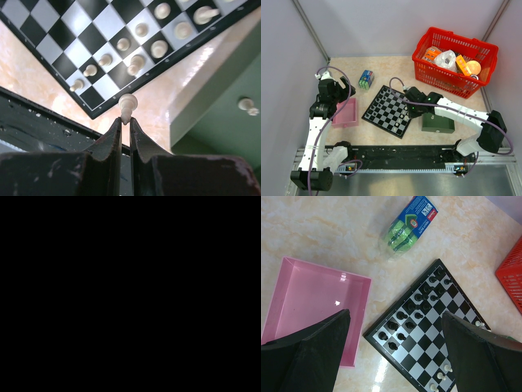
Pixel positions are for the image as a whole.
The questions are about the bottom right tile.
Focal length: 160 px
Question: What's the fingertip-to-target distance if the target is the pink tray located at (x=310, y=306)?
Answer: About 9.4 inches.

